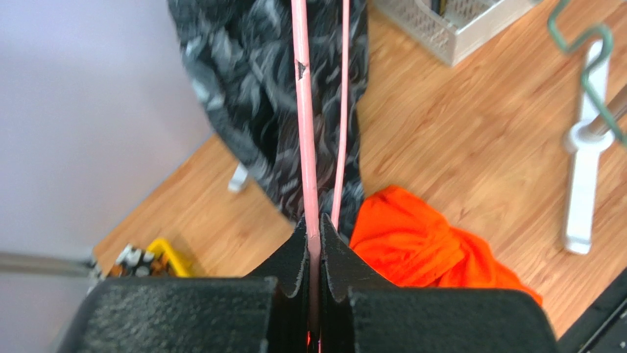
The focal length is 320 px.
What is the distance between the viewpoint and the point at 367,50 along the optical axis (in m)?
0.581

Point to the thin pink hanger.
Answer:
[303, 110]

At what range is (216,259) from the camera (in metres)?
0.621

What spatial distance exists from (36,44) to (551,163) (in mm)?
790

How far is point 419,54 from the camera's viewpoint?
65.4 centimetres

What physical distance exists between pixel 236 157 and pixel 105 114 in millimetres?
396

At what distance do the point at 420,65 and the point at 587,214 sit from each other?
387 millimetres

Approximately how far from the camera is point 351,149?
0.570m

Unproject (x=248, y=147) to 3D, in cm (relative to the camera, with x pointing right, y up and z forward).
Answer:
(-6.5, 3.0, 29.8)

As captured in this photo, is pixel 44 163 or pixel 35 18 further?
pixel 44 163

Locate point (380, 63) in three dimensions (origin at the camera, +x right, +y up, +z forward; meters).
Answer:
(0.134, 0.247, 0.673)

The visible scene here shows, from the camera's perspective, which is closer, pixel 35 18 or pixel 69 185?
pixel 35 18

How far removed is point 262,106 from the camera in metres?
0.306

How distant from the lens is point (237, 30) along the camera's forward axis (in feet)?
0.866

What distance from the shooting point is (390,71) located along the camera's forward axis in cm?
66.0

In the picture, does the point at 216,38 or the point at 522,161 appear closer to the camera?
the point at 216,38

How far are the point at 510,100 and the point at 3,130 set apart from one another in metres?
0.823

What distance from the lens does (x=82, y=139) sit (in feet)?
1.804
